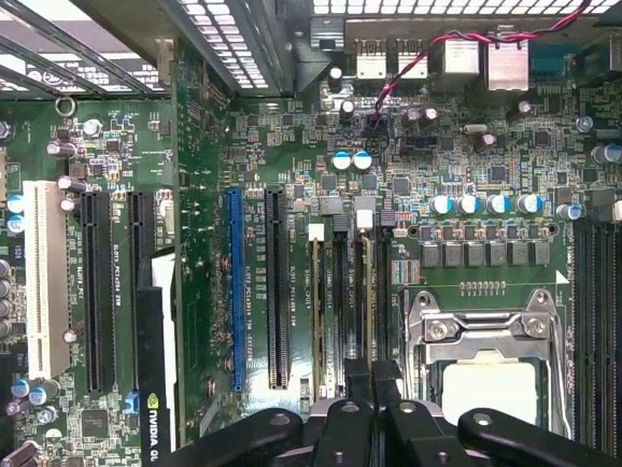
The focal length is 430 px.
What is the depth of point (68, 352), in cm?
19.2
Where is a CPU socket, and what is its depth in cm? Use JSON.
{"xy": [484, 382], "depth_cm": 19.4}
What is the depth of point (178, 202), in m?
0.126
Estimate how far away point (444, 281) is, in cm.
20.0
